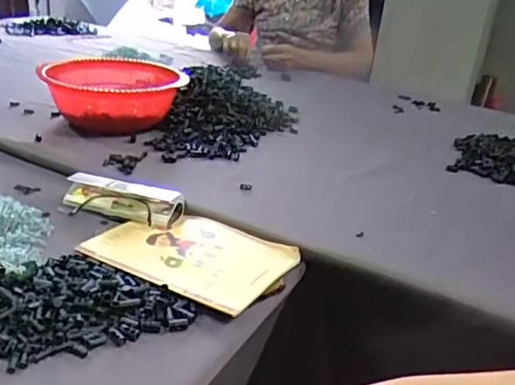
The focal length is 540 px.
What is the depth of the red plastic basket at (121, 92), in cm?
94.6
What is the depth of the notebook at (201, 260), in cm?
60.6
